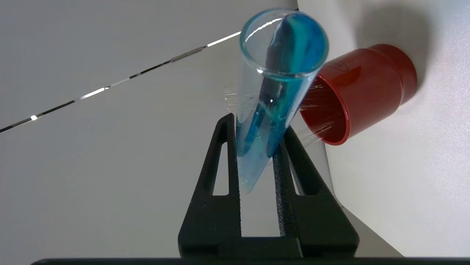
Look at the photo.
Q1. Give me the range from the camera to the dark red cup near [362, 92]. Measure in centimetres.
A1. 20.8 centimetres

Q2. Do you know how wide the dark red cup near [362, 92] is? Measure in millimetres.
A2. 73 millimetres

